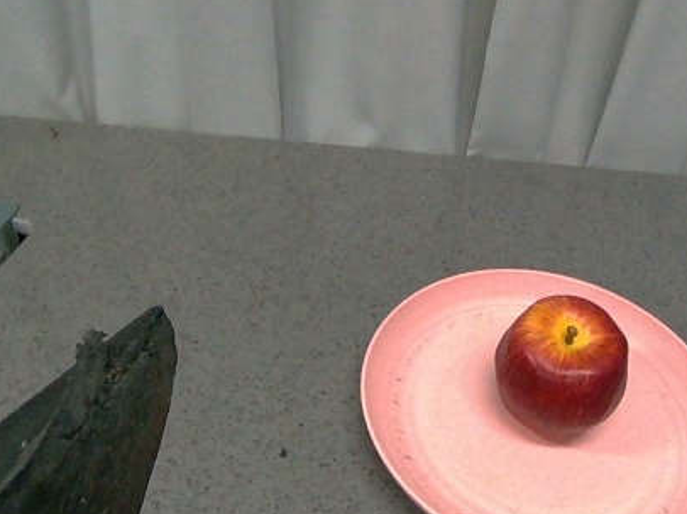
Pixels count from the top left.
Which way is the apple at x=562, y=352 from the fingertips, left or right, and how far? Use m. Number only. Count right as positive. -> 0.092
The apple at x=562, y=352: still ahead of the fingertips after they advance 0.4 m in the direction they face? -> no
